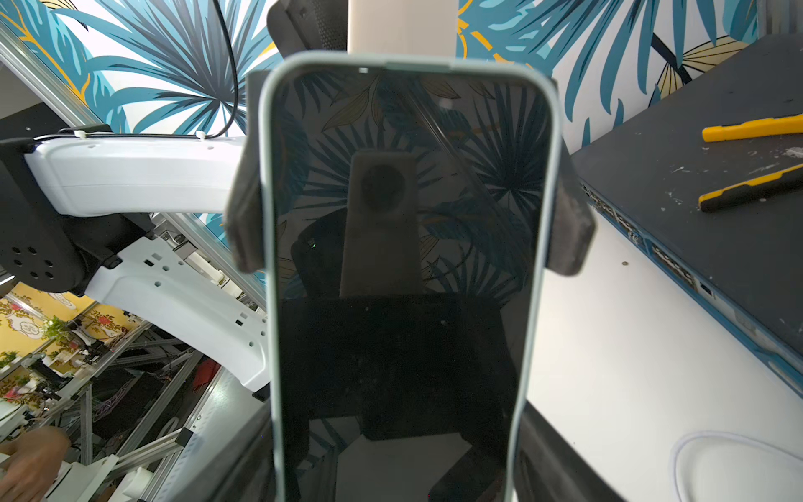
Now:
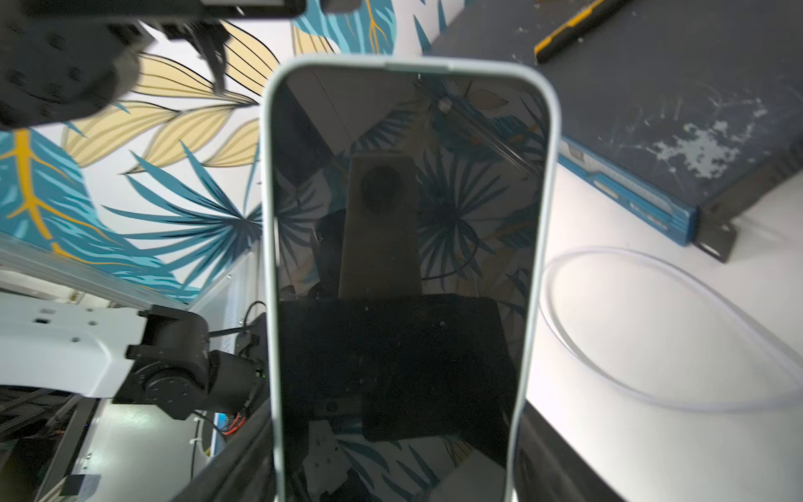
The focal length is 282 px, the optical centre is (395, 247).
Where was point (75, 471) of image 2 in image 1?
[187, 425]
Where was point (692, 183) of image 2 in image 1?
out of view
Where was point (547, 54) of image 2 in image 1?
[714, 205]
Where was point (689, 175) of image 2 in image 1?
out of view
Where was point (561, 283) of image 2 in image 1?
[708, 467]
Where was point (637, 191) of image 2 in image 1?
out of view
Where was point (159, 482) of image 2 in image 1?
hidden
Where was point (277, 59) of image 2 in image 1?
hidden
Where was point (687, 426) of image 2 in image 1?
out of view
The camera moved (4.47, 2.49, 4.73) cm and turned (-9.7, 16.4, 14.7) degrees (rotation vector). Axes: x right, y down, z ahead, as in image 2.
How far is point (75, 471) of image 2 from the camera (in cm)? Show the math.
Match in image 1: (187, 425)
Lens distortion: small, but non-square pixels can throw off triangulation
Estimated depth ≈ 55.0 cm
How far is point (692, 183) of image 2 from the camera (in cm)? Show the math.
Match in image 1: out of view, so can't triangulate
Estimated depth ≈ 17.1 cm
